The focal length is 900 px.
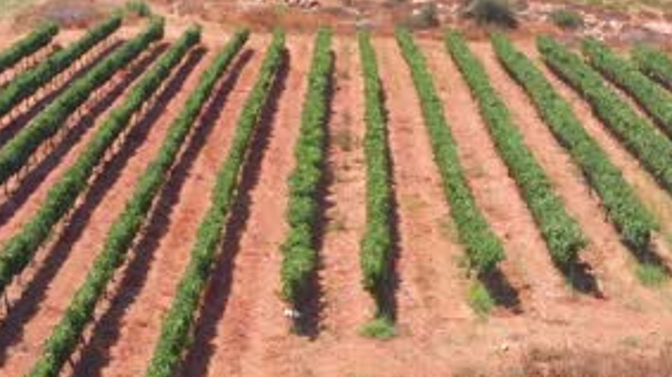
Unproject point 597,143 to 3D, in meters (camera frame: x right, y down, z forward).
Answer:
(12.37, -2.17, 42.57)

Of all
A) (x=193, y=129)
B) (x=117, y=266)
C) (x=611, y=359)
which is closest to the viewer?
(x=611, y=359)

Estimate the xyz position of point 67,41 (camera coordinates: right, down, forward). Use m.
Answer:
(-17.15, -9.43, 56.92)

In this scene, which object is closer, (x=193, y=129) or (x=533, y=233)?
(x=533, y=233)

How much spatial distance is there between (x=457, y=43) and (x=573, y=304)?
29.7m

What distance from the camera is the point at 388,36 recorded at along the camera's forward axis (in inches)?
2467

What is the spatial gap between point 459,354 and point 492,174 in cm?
1441

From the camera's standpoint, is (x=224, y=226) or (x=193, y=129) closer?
(x=224, y=226)

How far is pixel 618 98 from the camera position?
48279 millimetres

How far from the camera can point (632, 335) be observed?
28529 mm

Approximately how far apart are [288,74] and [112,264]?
2573 cm

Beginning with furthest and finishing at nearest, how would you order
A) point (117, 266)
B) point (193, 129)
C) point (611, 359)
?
point (193, 129)
point (117, 266)
point (611, 359)

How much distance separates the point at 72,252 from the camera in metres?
33.2

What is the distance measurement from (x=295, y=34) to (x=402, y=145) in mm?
21300

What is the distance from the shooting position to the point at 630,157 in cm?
4225

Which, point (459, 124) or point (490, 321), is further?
point (459, 124)

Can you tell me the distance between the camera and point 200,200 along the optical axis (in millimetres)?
37690

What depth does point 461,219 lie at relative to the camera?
33844 millimetres

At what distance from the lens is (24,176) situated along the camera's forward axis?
38.7 m

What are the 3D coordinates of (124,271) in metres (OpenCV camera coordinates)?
(-7.44, 2.89, 31.99)

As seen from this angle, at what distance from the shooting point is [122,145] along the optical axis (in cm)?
4233

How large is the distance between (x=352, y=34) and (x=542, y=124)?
803 inches

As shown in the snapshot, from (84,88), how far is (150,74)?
384 centimetres
